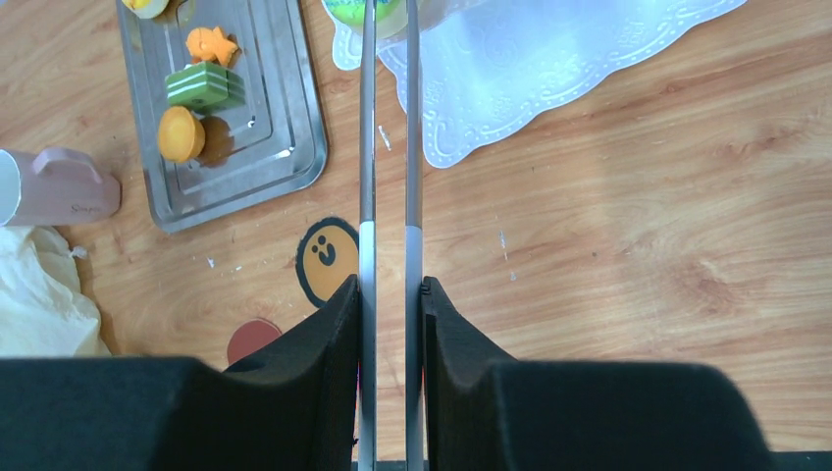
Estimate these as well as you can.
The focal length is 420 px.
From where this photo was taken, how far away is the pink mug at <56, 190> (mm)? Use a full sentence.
The pink mug at <56, 190> lies at roughly 461 millimetres from the camera.
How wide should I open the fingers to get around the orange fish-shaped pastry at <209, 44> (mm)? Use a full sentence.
To fit around the orange fish-shaped pastry at <209, 44>, the fingers should spread 35 millimetres.
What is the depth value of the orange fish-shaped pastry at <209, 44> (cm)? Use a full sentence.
The orange fish-shaped pastry at <209, 44> sits 45.8 centimetres from the camera.
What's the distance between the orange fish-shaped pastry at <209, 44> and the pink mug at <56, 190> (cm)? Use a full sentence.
A string stretched from the orange fish-shaped pastry at <209, 44> to the pink mug at <56, 190> would measure 23.4 centimetres.
